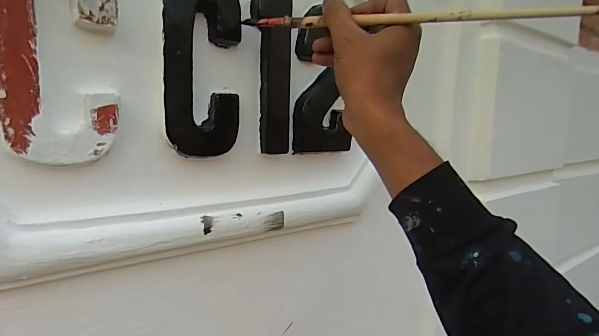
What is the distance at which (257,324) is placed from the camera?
1.712 feet

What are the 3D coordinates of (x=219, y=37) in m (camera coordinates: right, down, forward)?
(-0.091, -0.149, 0.428)

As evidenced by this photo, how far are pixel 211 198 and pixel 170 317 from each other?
15.8 centimetres

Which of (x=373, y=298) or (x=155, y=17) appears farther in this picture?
(x=373, y=298)

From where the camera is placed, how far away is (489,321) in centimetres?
26.7

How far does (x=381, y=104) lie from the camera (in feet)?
1.026

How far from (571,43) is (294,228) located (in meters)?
0.871

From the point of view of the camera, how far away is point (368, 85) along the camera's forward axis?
1.034 ft

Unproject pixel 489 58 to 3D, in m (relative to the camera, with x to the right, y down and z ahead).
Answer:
(0.339, -0.196, 0.686)

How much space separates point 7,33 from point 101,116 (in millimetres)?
95

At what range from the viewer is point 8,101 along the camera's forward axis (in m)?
0.312

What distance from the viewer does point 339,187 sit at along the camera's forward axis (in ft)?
1.830

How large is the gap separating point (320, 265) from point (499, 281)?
0.327 metres

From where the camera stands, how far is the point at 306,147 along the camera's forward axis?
52.4cm

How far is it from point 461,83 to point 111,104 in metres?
0.576

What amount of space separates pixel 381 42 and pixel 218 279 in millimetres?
342

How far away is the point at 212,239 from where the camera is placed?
17.33 inches

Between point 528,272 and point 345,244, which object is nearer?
point 528,272

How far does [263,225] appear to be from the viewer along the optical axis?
46.9 cm

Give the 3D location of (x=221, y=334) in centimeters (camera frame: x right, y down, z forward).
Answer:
(-10.4, 22.2, 49.7)

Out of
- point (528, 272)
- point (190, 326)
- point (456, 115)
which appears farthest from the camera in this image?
point (456, 115)

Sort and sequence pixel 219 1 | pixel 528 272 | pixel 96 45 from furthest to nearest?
1. pixel 219 1
2. pixel 96 45
3. pixel 528 272

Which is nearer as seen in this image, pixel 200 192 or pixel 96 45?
pixel 96 45
